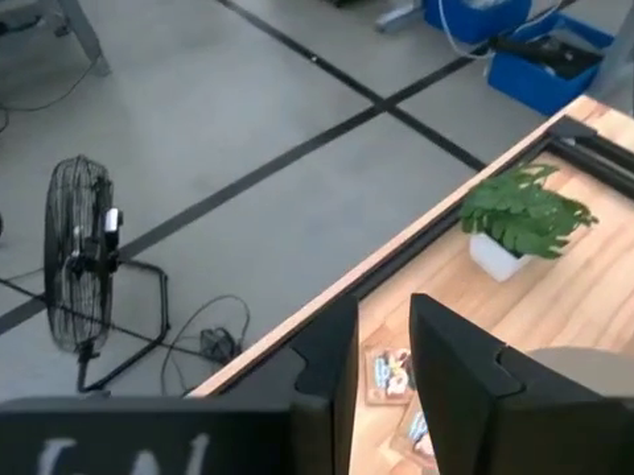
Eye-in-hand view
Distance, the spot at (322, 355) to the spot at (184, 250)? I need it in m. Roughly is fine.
Measured in 3D, the distance from the spot at (322, 355) to the spot at (184, 250) is 1.7m.
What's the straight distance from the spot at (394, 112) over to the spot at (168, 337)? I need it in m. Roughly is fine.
As the crow flies, the spot at (394, 112) to the spot at (168, 337) is 1.5m.
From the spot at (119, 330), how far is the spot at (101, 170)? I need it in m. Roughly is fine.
distance from the spot at (119, 330) to the spot at (101, 170) is roughly 0.5m
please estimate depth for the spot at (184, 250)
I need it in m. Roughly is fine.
The spot at (184, 250) is at a depth of 1.6m.
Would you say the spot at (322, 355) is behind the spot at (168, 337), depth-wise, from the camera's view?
No
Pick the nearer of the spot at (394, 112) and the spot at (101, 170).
From the camera's viewpoint, the closer of the spot at (394, 112) and the spot at (101, 170) is the spot at (101, 170).
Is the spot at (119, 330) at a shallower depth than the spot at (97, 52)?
Yes
